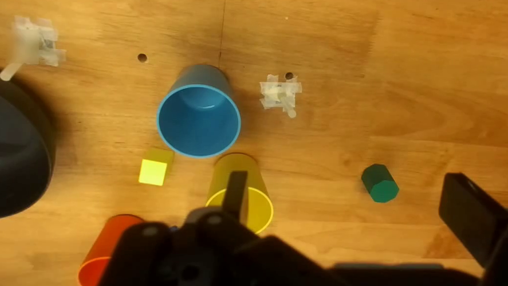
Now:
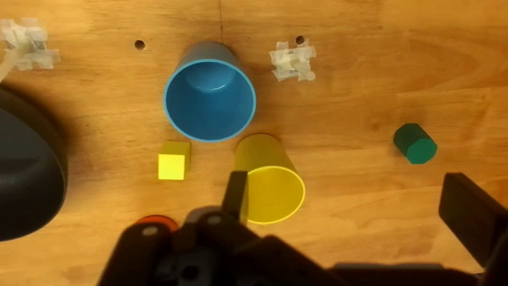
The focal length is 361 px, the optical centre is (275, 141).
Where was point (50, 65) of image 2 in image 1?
[56, 63]
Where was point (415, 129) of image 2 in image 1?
[382, 170]
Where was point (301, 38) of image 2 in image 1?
[290, 74]
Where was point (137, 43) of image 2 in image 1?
[140, 56]
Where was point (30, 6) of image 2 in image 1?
[47, 8]
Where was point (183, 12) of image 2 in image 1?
[187, 35]
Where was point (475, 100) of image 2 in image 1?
[439, 152]
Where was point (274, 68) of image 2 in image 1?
[262, 96]
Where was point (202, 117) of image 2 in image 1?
[189, 133]
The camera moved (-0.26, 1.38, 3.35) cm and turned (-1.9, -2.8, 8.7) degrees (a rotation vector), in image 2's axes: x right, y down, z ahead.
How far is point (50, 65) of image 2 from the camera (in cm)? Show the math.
In image 1: (56, 63)
Lens distortion: small
Without the rotation = (56, 63) rotated by (1.9, 2.8, -8.7) degrees = (68, 85)
Shift in y = 85 - 65 = 20 px
Pixels from centre = 85 - 141 = -56 px
Depth = (focal length * move down - pixels from centre * move ahead) / shift = (361 * 1.38 - (-56) * 3.35) / 20 = (498.18 - (-187.6)) / 20 = 685.78 / 20 = 34.3 cm
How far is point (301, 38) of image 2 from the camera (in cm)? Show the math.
In image 1: (290, 74)
Lens distortion: small
Without the rotation = (290, 74) rotated by (1.9, 2.8, -8.7) degrees = (296, 59)
Shift in y = 59 - 38 = 21 px
Pixels from centre = 59 - 141 = -82 px
Depth = (focal length * move down - pixels from centre * move ahead) / shift = (361 * 1.38 - (-82) * 3.35) / 21 = (498.18 - (-274.7)) / 21 = 772.88 / 21 = 36.8 cm
